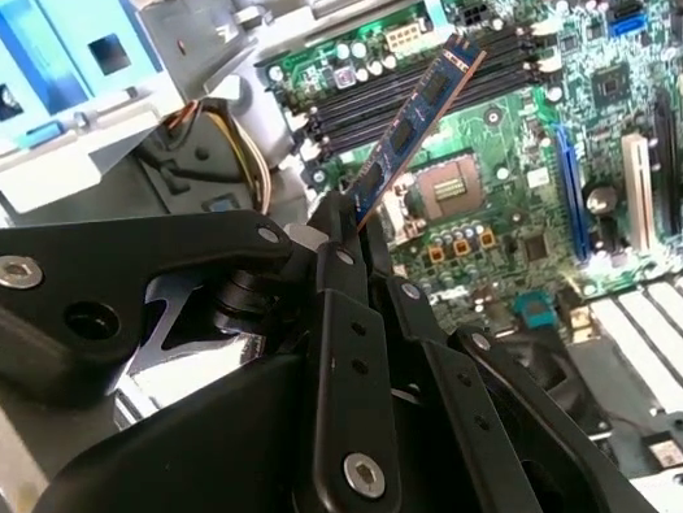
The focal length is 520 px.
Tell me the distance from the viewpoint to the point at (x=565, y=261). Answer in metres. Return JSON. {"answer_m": 0.380}
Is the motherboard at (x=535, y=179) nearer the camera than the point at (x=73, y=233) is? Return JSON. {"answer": false}
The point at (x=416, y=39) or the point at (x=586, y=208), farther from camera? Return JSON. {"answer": "point at (x=586, y=208)"}
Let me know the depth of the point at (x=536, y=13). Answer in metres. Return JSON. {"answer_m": 0.294}
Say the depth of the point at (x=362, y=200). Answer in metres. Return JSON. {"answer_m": 0.153}
